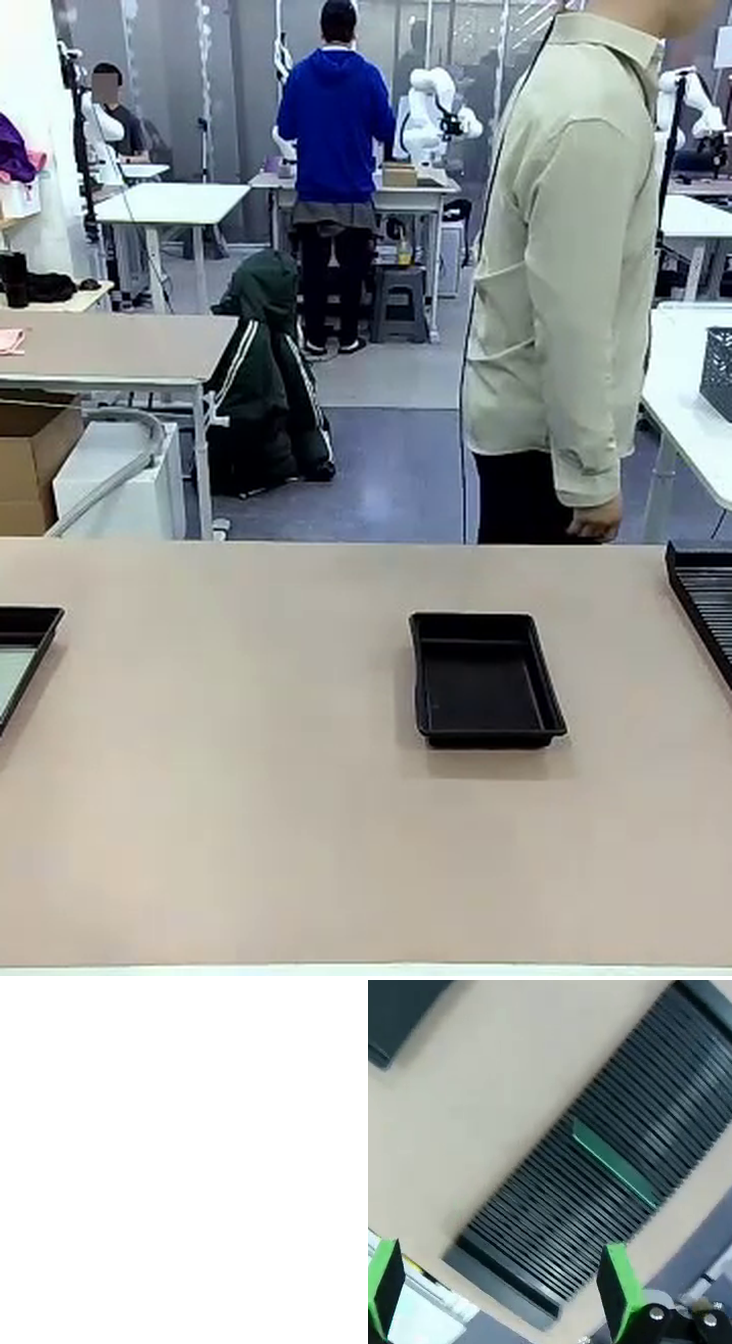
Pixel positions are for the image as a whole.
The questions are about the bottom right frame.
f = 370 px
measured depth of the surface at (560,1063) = 17.5 inches
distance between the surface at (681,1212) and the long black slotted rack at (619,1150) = 5.6 inches
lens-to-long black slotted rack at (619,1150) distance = 17.7 inches
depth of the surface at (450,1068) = 17.1 inches
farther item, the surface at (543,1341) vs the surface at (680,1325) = the surface at (543,1341)
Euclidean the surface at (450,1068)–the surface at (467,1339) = 58.7 inches
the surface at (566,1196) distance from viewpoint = 18.0 inches
